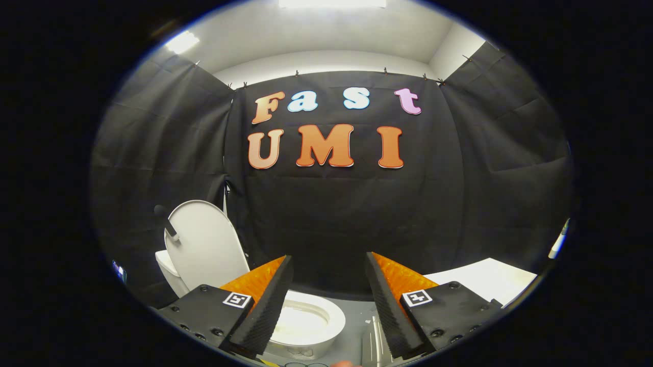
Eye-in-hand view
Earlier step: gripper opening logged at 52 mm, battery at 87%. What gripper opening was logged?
The logged gripper opening was 52 mm.

Can you tell how far the dark cloth wall seen at (326, 219) is from the camera?
1132 millimetres

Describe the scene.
A wide, round fisheye view shows a space lined with dark cloth, with large decorative letters hung on the back. A white toilet with its lid up stands at the lower left, and a white surface is at the lower right. Two gripper fingers with black and orange parts reach in from the bottom.

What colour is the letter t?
The letter t is a pinkish purple.

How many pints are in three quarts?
There are six pints in three quarts.

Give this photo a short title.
Gripper Facing an Open Toilet

